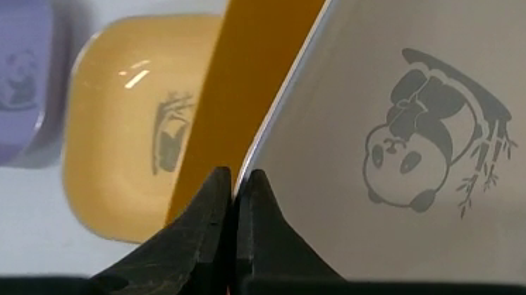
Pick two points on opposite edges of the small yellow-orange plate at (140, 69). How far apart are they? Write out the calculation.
Actual span ~ 14.5 cm
Edges: (95, 232), (155, 16)
Apparent span = sqrt((155 - 95)**2 + (232 - 16)**2) = 224 px
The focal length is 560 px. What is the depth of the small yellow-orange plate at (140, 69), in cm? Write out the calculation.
Distance = focal length * actual span / apparent span = 560 * 14.5 / 224 = 36.2 cm
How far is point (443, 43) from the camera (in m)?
0.180
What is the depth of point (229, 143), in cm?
25.0
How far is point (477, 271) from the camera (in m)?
0.199
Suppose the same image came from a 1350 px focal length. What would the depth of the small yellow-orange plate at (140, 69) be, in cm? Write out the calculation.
Distance = focal length * actual span / apparent span = 1350 * 14.5 / 224 = 87.4 cm
